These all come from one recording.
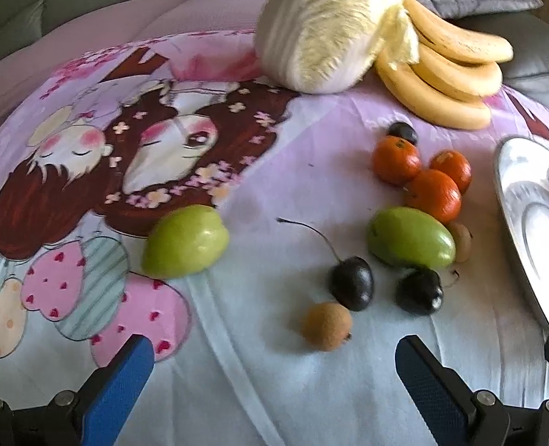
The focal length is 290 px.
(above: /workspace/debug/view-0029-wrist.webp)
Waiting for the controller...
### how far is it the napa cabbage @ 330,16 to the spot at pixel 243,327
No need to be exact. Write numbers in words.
Twenty-three centimetres

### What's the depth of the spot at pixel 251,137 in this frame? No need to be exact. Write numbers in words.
Twenty-two centimetres

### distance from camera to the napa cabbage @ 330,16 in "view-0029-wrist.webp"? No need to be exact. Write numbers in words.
Seventeen centimetres

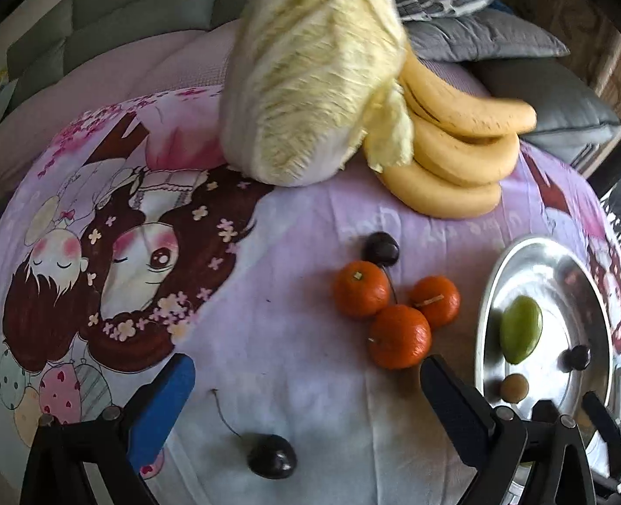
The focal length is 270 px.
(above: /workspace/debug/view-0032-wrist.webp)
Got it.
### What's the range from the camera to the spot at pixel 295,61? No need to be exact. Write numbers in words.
Eleven centimetres

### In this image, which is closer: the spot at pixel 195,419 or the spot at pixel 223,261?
The spot at pixel 195,419

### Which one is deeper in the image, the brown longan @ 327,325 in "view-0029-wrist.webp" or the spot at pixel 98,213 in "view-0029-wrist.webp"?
The spot at pixel 98,213 in "view-0029-wrist.webp"

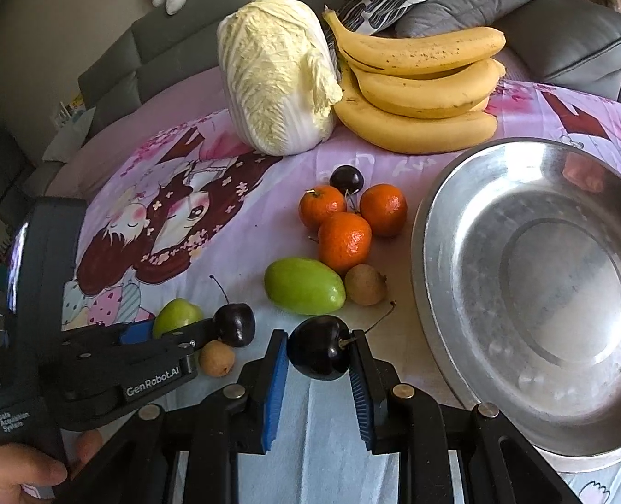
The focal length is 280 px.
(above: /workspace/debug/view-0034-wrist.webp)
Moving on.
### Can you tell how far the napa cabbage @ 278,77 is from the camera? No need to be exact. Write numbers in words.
Twenty centimetres

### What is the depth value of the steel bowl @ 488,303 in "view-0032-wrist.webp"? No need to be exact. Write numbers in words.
Fifteen centimetres

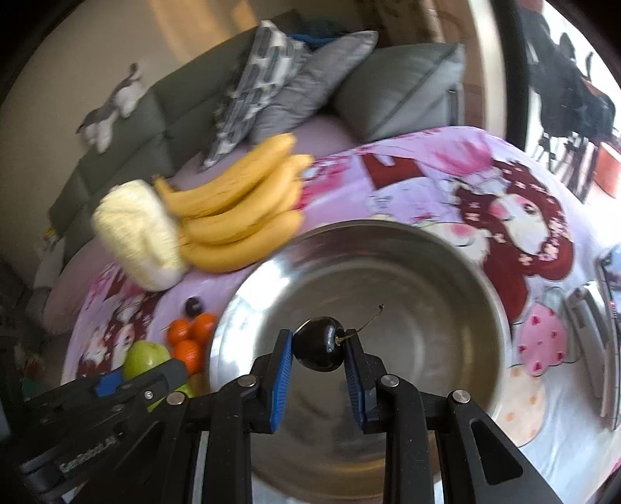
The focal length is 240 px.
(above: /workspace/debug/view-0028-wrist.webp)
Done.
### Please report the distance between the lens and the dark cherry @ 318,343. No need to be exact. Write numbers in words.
Eleven centimetres

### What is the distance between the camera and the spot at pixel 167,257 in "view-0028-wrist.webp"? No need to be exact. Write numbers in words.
Twenty-four centimetres

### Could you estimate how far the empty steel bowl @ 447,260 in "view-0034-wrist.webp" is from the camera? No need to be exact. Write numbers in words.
Sixteen centimetres

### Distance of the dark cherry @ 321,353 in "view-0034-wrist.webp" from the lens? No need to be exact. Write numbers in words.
Eleven centimetres

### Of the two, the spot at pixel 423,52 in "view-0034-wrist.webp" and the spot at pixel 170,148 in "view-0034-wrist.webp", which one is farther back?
The spot at pixel 170,148 in "view-0034-wrist.webp"

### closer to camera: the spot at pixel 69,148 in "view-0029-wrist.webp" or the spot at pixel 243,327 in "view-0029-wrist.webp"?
The spot at pixel 243,327 in "view-0029-wrist.webp"

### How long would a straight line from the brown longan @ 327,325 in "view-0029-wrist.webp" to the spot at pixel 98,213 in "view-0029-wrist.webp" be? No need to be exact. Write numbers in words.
Eighteen centimetres

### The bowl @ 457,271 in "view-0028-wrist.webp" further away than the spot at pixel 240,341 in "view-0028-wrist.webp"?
No

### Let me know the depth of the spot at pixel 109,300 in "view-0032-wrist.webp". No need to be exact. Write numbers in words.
Seventeen centimetres

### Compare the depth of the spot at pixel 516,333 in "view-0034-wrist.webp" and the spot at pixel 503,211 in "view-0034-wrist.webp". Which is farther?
The spot at pixel 503,211 in "view-0034-wrist.webp"

